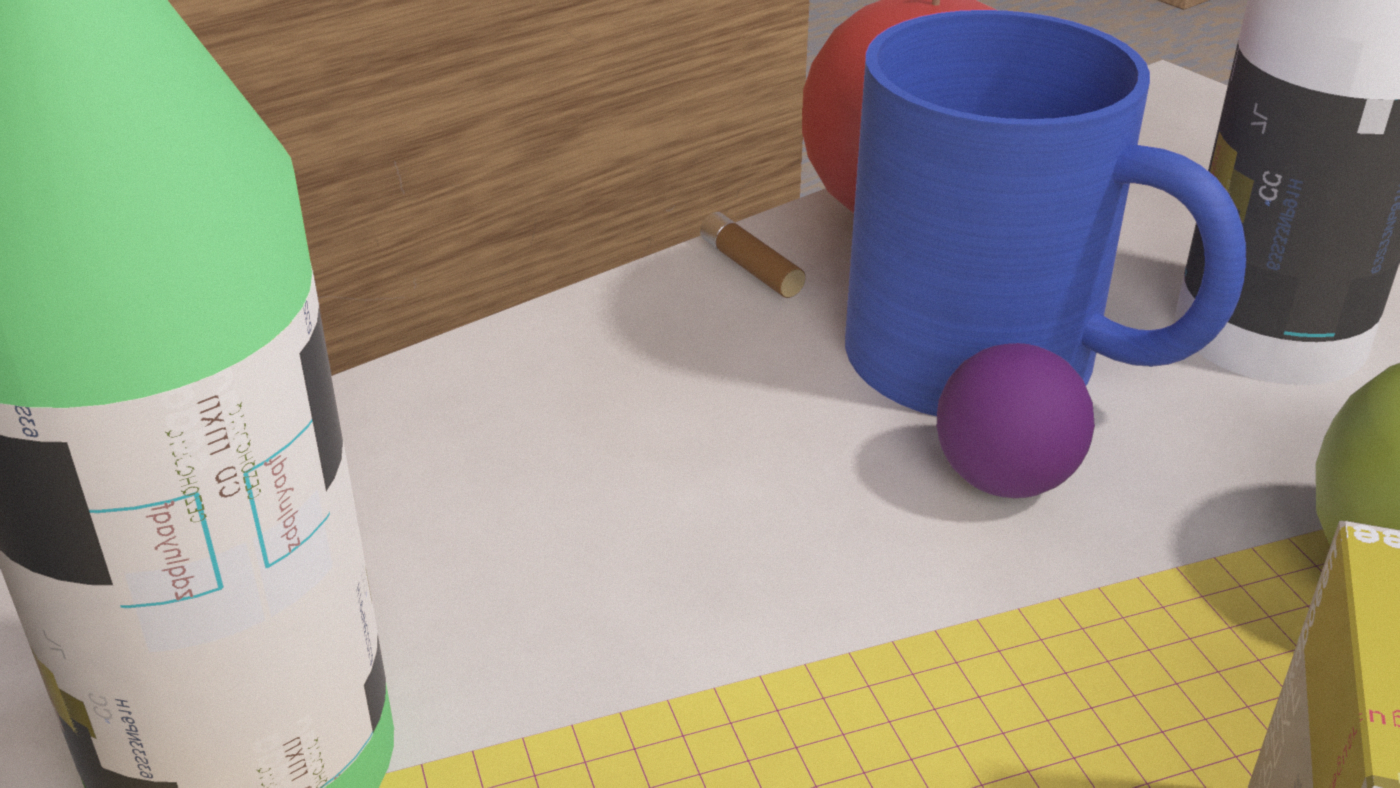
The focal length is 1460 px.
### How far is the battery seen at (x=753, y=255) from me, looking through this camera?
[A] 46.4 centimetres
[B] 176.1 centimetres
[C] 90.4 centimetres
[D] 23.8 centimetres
A

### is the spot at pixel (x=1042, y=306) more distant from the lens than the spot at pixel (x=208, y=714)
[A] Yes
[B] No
A

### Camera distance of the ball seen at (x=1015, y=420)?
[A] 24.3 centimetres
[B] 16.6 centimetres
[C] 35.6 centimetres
C

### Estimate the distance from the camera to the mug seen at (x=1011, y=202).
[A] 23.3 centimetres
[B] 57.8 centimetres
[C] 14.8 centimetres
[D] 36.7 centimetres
D

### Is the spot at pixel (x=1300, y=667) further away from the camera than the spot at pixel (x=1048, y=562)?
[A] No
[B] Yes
A

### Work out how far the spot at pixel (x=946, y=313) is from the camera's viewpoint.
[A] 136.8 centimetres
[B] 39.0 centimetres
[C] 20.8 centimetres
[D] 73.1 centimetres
B

